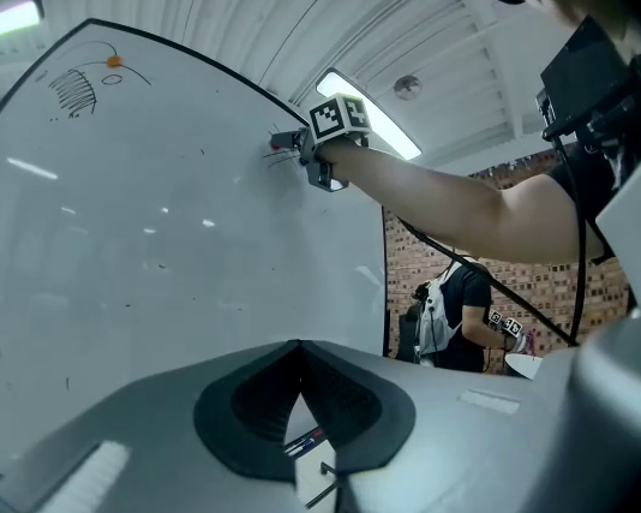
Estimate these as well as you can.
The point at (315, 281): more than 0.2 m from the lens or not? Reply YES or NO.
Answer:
YES
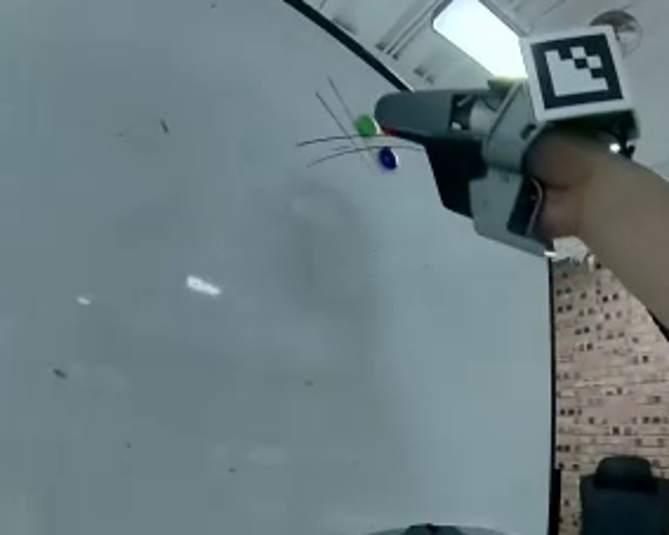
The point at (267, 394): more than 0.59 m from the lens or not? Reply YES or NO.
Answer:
NO
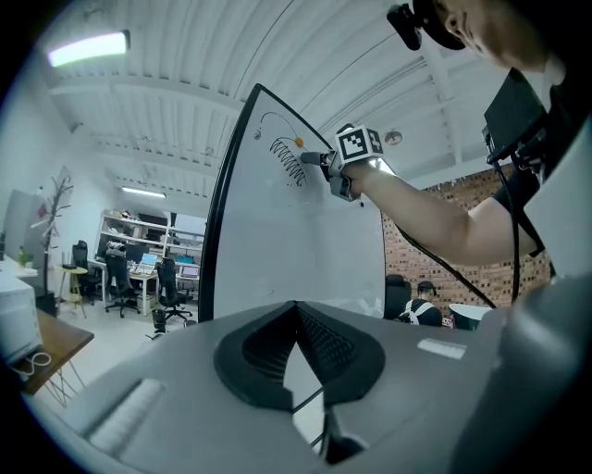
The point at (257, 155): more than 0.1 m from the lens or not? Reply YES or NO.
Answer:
YES
